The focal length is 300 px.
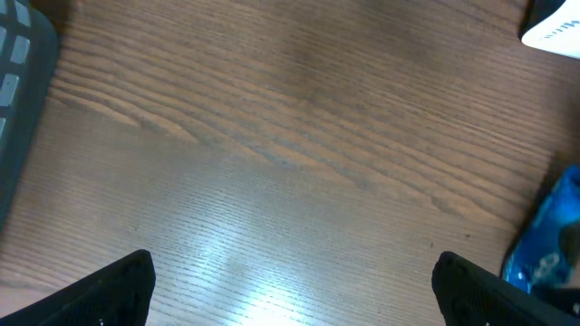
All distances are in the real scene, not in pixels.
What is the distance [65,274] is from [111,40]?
0.793ft

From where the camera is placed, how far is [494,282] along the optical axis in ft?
0.235

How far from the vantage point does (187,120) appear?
0.291 m

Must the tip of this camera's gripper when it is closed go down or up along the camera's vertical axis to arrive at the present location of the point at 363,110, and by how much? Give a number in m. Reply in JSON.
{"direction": "up", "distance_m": 0.087}

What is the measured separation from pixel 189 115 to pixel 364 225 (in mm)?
208

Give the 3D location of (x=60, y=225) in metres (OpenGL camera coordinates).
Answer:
(-0.236, -0.063, -0.295)

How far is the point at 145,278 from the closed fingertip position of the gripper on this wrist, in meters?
0.048

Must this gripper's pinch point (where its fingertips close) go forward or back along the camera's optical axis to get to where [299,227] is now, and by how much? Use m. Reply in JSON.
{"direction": "forward", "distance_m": 0.204}

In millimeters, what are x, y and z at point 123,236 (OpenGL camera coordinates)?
(-172, -74, -297)

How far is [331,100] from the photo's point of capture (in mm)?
292

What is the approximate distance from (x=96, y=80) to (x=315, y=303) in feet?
1.034

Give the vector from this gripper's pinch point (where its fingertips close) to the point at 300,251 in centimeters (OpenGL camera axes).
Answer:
(0.9, -5.6, -20.6)

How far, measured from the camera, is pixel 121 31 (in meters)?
0.284

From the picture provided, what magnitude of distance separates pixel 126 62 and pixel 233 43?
4.19 inches

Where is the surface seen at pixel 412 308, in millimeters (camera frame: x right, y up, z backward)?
(126, -152, -307)

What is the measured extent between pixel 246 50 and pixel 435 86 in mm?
191

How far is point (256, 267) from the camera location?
301mm

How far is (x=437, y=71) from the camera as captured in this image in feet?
0.958

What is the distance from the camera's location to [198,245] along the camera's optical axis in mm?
299

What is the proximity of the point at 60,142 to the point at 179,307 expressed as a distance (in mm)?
205

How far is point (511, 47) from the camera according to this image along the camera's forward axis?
292mm

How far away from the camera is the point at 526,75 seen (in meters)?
0.294
